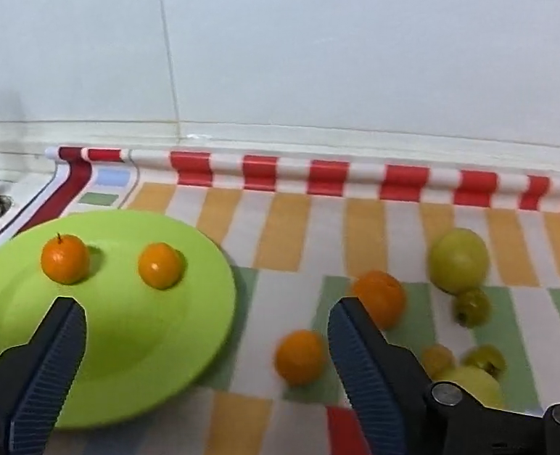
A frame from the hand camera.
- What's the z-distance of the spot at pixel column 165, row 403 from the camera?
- 0.259 metres from the camera.
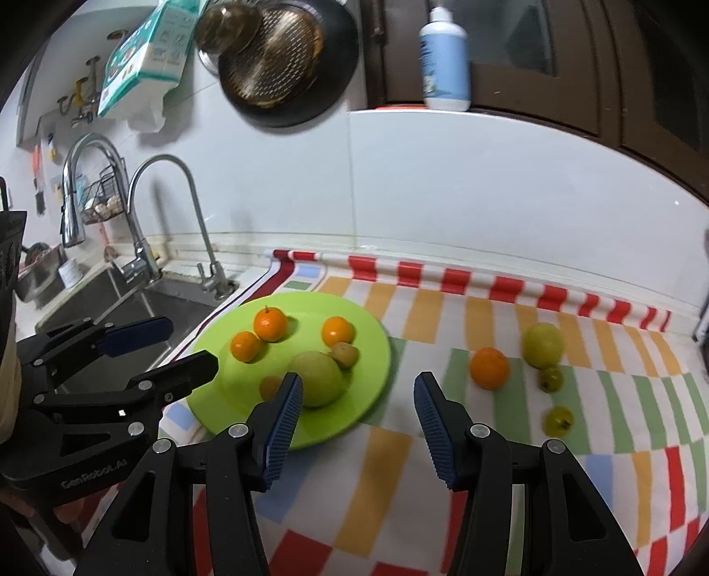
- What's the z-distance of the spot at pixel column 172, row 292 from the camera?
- 0.471 metres from the camera.
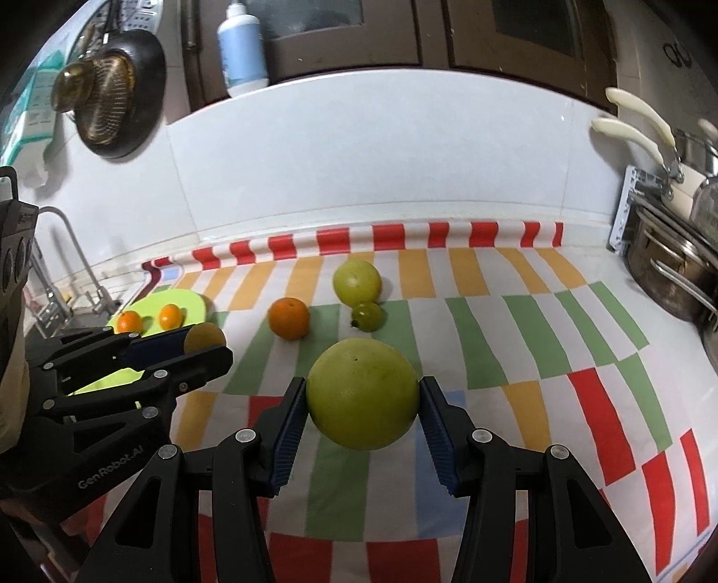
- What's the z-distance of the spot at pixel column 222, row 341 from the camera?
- 0.147 metres from the camera.
